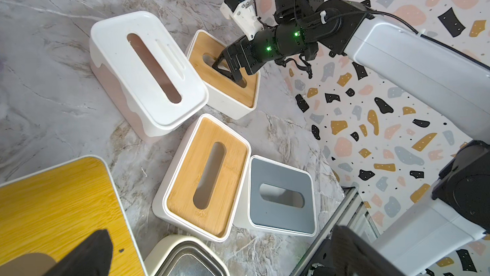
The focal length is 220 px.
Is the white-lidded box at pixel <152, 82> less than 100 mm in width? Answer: no
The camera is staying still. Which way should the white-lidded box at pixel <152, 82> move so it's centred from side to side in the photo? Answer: right
